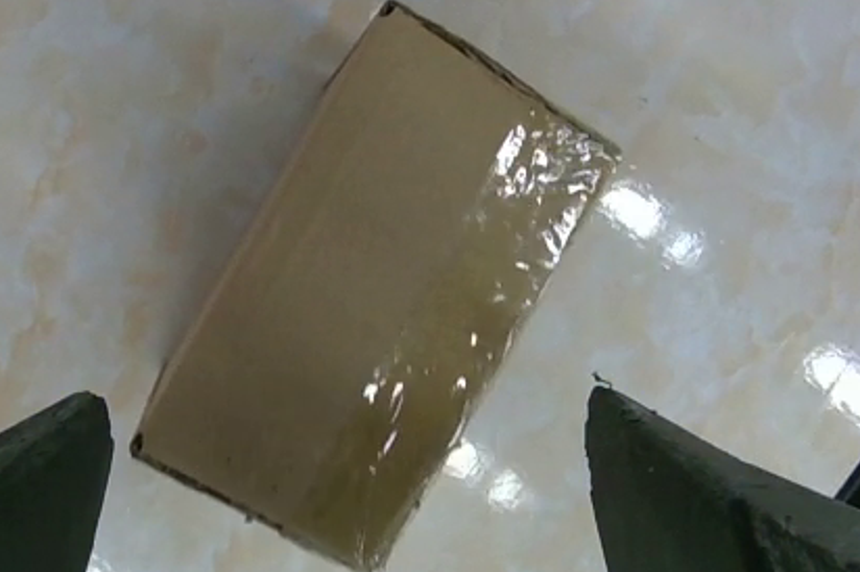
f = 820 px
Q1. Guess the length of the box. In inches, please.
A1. 4.3 inches

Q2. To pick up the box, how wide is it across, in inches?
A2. 2.4 inches

